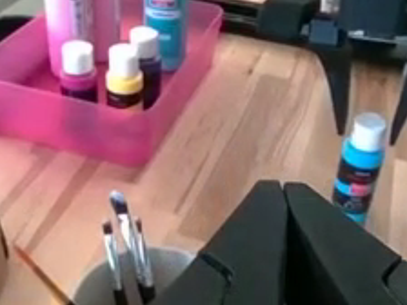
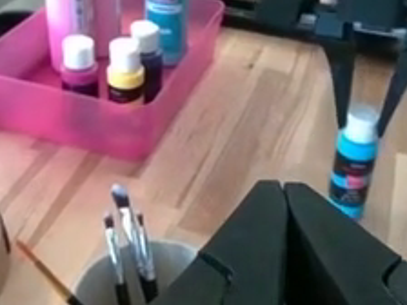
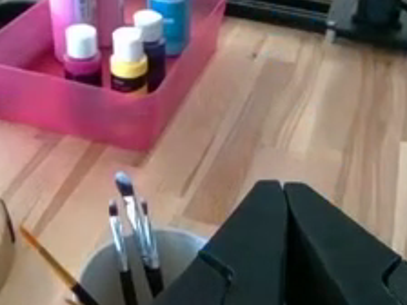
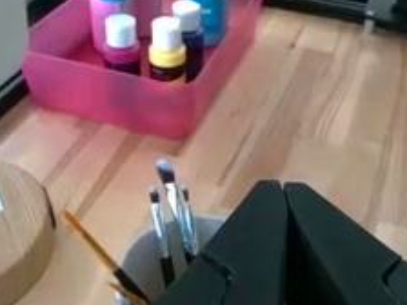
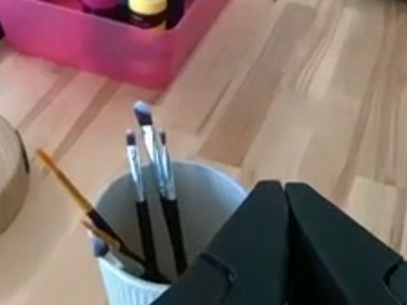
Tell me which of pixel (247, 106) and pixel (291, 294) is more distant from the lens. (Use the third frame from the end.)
pixel (247, 106)

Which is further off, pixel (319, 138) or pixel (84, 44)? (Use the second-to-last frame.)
pixel (84, 44)

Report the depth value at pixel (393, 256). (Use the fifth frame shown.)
7.5 centimetres

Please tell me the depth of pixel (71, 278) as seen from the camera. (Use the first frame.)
44.9 centimetres

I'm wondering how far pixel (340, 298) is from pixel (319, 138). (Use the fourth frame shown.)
50.3 centimetres

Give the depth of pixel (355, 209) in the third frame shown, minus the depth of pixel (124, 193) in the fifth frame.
19.4 centimetres

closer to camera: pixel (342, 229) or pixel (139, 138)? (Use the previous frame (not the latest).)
pixel (342, 229)

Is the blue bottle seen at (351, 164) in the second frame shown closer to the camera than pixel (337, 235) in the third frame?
no

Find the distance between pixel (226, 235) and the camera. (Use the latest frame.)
8.3 centimetres

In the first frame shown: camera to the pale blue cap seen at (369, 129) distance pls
45.2 centimetres

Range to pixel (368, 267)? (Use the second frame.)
7.2 centimetres

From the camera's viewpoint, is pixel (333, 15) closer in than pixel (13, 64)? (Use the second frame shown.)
yes

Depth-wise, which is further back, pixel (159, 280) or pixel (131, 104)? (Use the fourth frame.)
pixel (131, 104)

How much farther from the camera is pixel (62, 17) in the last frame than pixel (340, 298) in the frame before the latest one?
45.2 centimetres

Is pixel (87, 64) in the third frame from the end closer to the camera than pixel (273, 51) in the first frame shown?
yes

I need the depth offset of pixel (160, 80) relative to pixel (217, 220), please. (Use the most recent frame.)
21.3 centimetres

